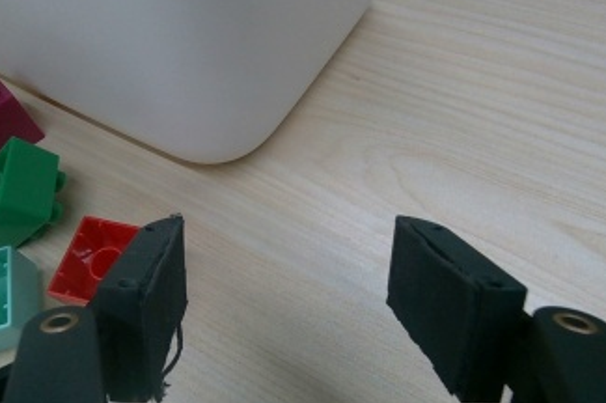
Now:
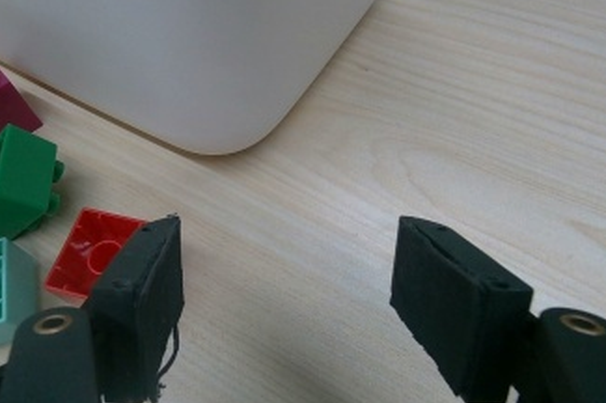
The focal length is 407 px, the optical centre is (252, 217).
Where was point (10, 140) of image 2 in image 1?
[14, 152]
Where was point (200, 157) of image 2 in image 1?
[197, 166]
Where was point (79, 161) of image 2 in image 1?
[80, 171]
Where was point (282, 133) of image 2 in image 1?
[276, 141]
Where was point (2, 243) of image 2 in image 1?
[7, 251]
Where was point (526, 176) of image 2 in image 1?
[513, 179]
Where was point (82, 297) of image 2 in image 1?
[85, 301]
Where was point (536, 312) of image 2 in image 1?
[529, 311]
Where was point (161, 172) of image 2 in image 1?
[159, 181]
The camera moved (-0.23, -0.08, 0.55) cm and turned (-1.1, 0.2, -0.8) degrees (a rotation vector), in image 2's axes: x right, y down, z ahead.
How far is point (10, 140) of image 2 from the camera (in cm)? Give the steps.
In image 1: (14, 152)
Lens distortion: small
With the camera's turn undone = (14, 152) rotated by (1.1, -0.2, 0.8) degrees = (12, 140)
Shift in x = 12 - 10 = 2 px, too small to triangulate
Depth: about 14.9 cm
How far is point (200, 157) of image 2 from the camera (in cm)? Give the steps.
In image 1: (197, 166)
Lens distortion: small
With the camera's turn undone = (197, 166) rotated by (1.1, -0.2, 0.8) degrees = (196, 157)
Shift in x = 196 - 200 = -4 px, too small to triangulate
Depth: about 18.4 cm
